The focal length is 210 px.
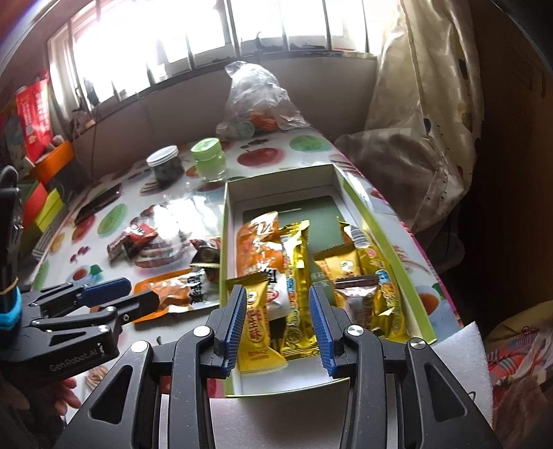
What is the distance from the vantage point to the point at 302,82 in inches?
20.31

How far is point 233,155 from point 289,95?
0.307 meters

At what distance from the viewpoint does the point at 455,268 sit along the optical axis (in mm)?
589

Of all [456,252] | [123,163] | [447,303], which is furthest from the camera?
[123,163]

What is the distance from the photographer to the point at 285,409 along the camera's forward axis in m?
0.115

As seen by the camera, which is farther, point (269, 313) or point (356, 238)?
point (356, 238)

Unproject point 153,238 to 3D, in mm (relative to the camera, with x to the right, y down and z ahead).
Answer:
(-177, 5, 271)

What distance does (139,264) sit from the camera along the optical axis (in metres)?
0.239

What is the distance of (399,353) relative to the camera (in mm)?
65

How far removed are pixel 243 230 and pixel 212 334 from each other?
0.173 meters

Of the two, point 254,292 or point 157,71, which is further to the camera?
point 157,71

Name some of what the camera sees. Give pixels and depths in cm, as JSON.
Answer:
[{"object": "box", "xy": [376, 235], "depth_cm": 18.7}]

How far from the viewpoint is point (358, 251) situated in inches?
7.00

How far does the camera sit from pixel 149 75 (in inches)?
16.79

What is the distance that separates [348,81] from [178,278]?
70.0cm

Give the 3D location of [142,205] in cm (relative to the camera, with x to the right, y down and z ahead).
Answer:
(-25.4, -5.7, 34.5)

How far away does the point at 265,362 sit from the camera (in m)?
0.136

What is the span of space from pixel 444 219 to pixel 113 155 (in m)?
1.092
